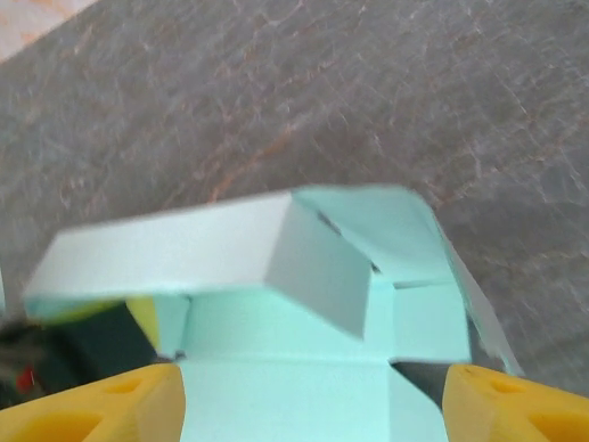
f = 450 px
<question>I'd like to know how much farther the surface at column 310, row 63 is than the surface at column 218, row 250 from where the camera is. Answer in cm. Number only.</question>
<answer>15.0</answer>
<question>Using depth, how far is the flat mint floor near column 286, row 404 from the surface at column 206, row 431? Answer in cm. Number only.</question>
<answer>5.9</answer>
<question>What depth would a depth sensor at the camera report for the flat mint floor near column 286, row 404? Answer in cm. Number only.</question>
<answer>25.2</answer>
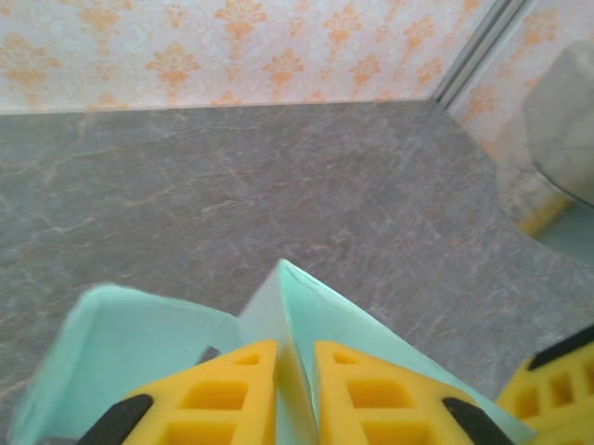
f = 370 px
<question>I'd like to know how much farther the surface at column 356, row 95 is than the surface at column 351, row 341 from where the camera is. Answer in cm. Number only.</question>
<answer>47.3</answer>
<question>Using depth, how far is the surface at column 281, row 260 from the surface at column 144, row 33? Answer in cm. Number only.</question>
<answer>26.9</answer>
<question>What depth would a depth sensor at the camera report for the surface at column 144, row 33? Answer in cm. Number only.</question>
<answer>36.8</answer>
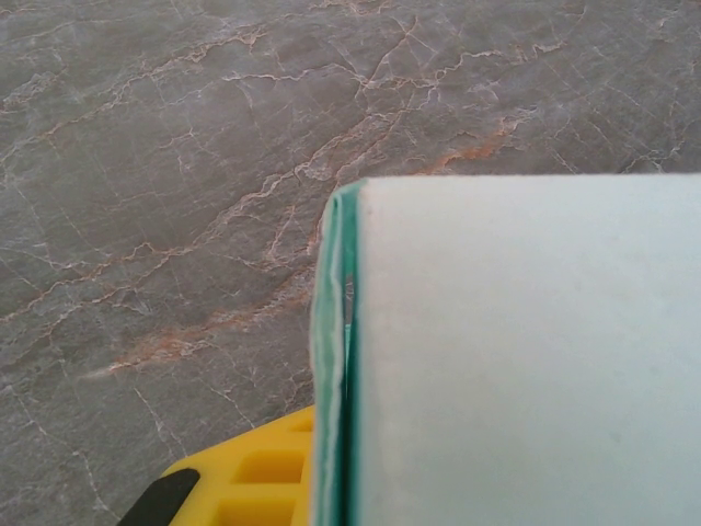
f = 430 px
<question>I'd like to know how much farther the surface at column 146, row 91 is than the surface at column 39, row 460 from where the camera is. Answer in cm. Number only.</question>
<answer>4.5</answer>
<question>Using depth, how far is the surface at column 214, row 33 from the surface at column 554, row 107? Answer in cm. Number only.</question>
<answer>14.8</answer>
<question>What depth would a depth sensor at the camera report for the card near column 515, row 351? Answer in cm. Number only.</question>
<answer>4.0</answer>
